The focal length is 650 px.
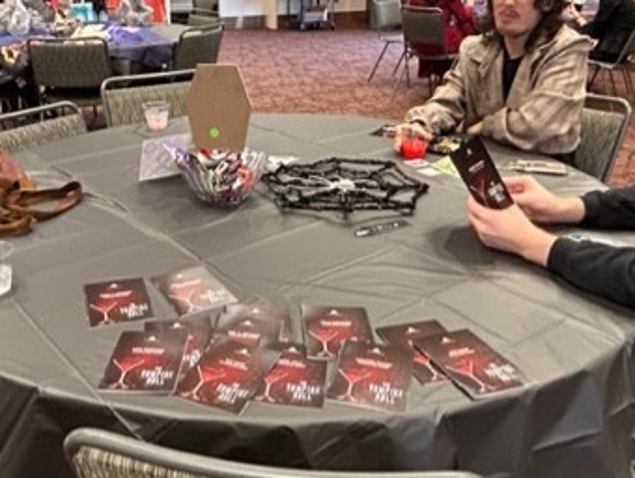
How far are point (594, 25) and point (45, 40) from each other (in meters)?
4.19

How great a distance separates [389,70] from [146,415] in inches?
277

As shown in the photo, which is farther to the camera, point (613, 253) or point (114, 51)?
point (114, 51)

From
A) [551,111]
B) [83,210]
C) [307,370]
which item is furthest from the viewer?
[551,111]

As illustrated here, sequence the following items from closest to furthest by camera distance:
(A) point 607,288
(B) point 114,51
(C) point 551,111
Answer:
(A) point 607,288
(C) point 551,111
(B) point 114,51

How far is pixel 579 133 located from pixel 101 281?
1.66 m

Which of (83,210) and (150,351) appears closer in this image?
(150,351)

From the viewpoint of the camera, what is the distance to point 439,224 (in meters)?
1.53

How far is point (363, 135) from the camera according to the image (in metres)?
2.21

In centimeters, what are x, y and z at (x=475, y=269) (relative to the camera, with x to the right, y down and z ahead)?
(31, 6, 133)

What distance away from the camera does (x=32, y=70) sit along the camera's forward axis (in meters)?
3.53

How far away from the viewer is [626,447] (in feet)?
3.87

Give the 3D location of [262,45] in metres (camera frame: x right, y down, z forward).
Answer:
(-0.78, -2.67, 9.11)

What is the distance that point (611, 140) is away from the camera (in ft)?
7.21

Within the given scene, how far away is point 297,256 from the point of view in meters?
1.36

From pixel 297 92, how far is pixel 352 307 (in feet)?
17.6

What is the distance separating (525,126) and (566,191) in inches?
16.7

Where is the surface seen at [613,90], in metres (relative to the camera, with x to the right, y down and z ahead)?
(2.75, -1.39, 6.49)

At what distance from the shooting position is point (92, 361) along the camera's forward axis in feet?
3.26

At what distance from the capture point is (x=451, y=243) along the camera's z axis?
1.44 metres

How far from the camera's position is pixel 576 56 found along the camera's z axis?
2.22 m

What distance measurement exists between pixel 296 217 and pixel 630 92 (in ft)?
17.1

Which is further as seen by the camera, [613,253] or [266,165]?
[266,165]
